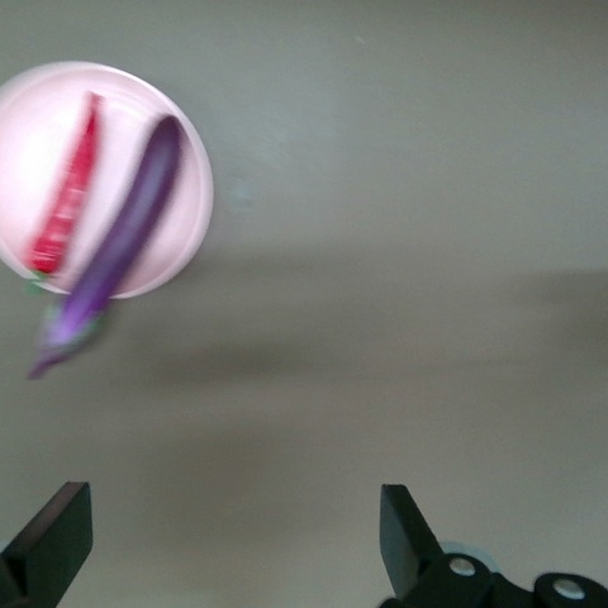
Q1. Report the horizontal and vertical correction that brings the gripper in line with the chili @ (69, 191). Give it in inches. Answer in a sentence. (Use "can't see it" if it's out of view.)
A1. Adjust 6.3 inches left and 5.5 inches up.

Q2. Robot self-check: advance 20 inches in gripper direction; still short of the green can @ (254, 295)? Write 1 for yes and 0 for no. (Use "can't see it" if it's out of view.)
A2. can't see it

